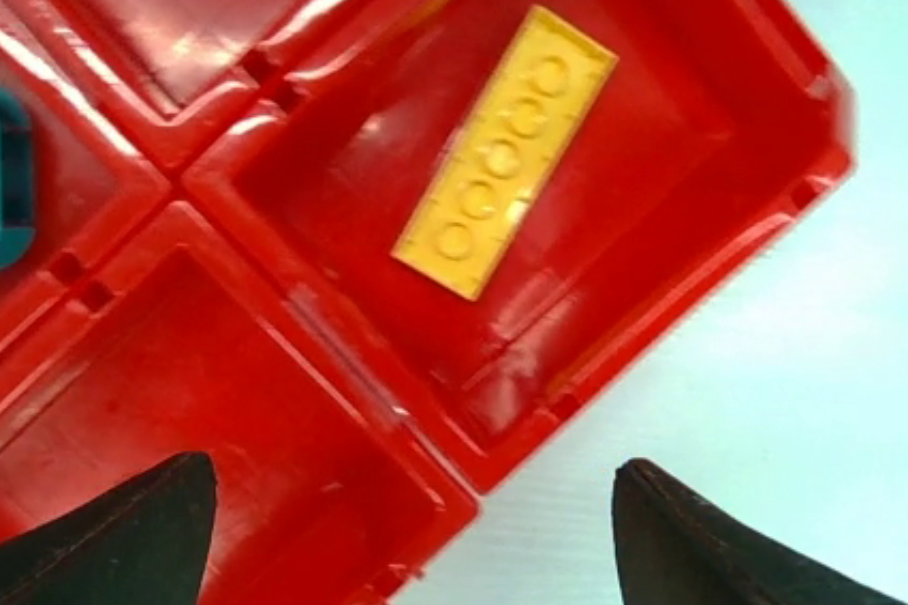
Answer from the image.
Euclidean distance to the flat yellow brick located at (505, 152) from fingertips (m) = 0.17
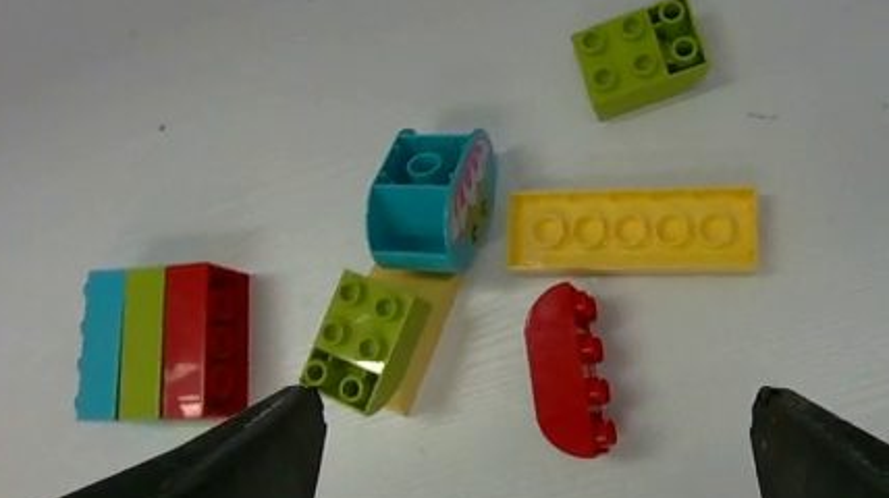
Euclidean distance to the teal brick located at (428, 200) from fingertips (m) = 0.16
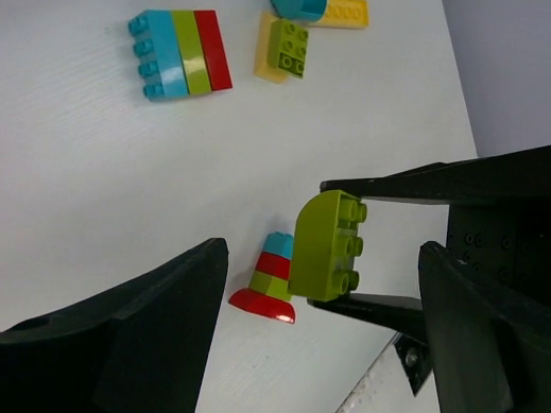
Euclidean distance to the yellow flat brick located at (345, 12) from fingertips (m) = 0.39
